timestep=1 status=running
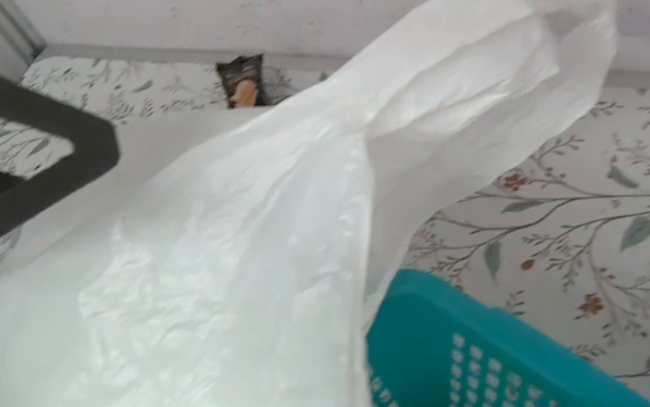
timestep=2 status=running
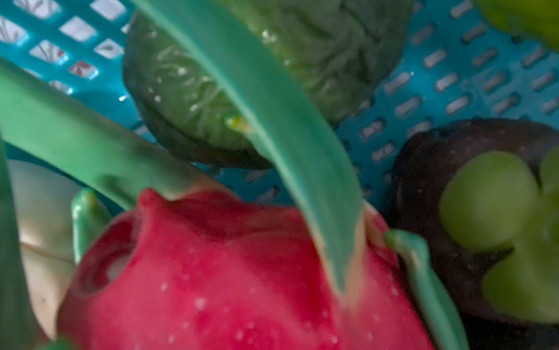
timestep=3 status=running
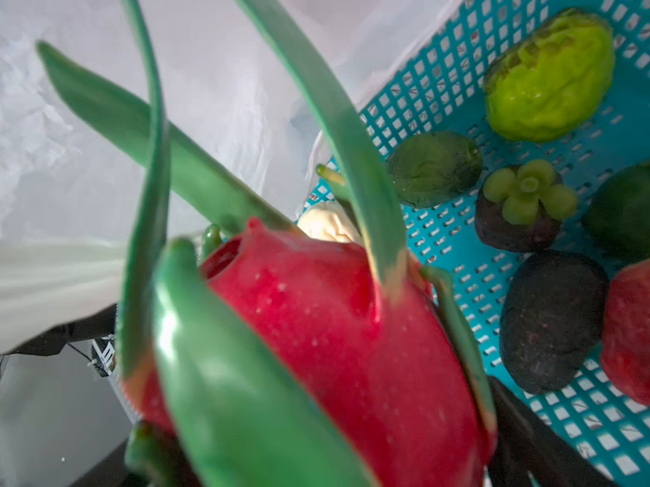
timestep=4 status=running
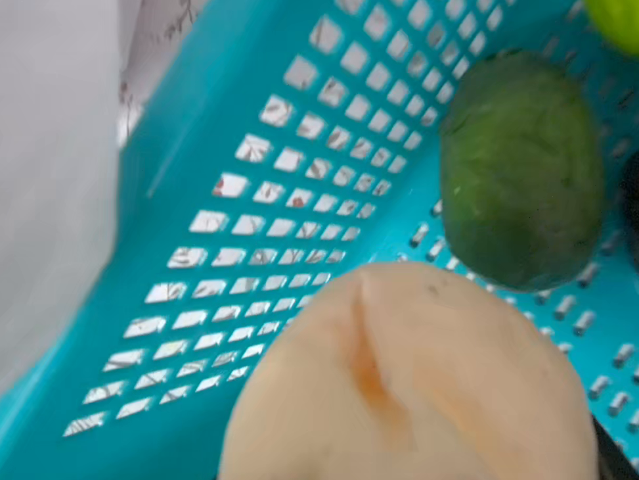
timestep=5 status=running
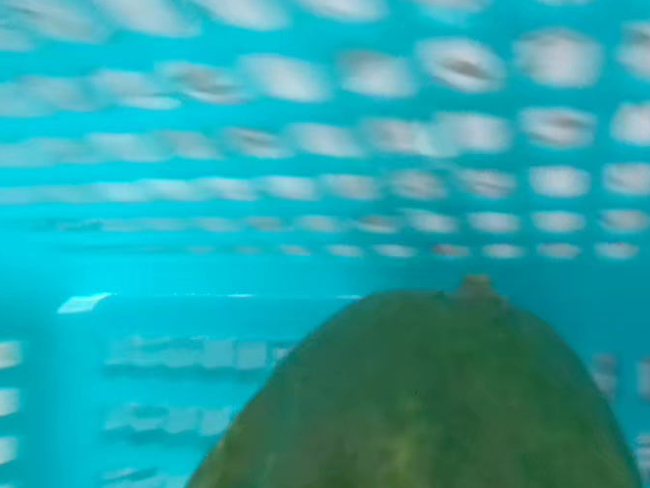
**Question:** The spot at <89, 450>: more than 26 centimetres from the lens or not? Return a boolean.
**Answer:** false

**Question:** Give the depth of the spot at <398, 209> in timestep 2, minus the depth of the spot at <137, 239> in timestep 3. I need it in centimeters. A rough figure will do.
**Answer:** 5 centimetres

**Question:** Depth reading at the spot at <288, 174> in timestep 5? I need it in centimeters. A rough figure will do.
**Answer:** 11 centimetres

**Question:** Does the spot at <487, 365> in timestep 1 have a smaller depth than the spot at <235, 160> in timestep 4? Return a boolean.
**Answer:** false

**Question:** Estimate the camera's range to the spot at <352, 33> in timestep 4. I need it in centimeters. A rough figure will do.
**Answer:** 11 centimetres

